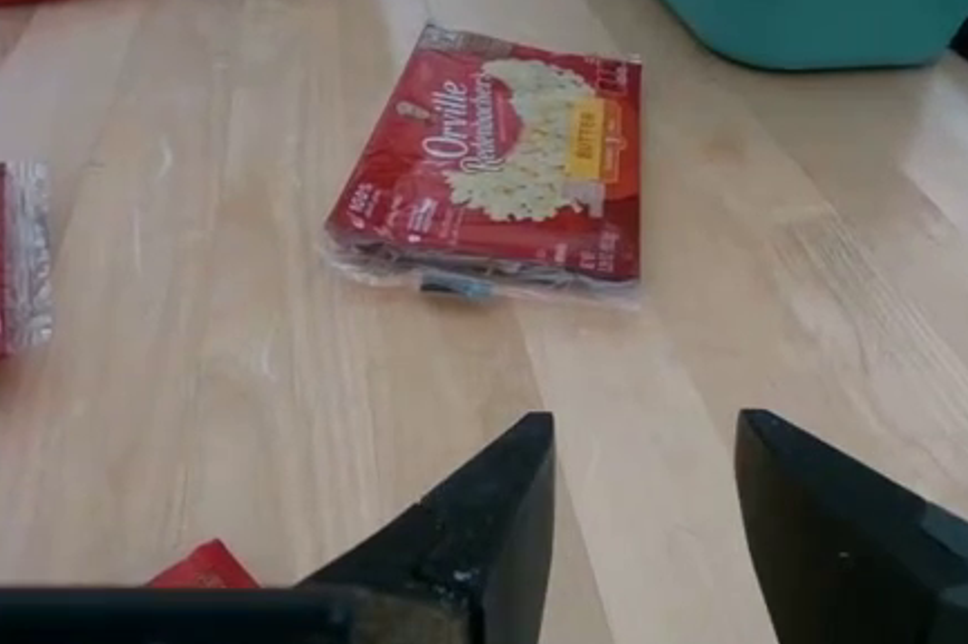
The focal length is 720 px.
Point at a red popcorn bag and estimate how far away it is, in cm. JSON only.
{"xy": [488, 206], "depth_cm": 25.4}
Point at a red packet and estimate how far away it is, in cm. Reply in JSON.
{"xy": [209, 569], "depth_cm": 15.6}
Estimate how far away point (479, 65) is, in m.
0.319
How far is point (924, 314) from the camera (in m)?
0.253
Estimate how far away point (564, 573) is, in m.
0.172
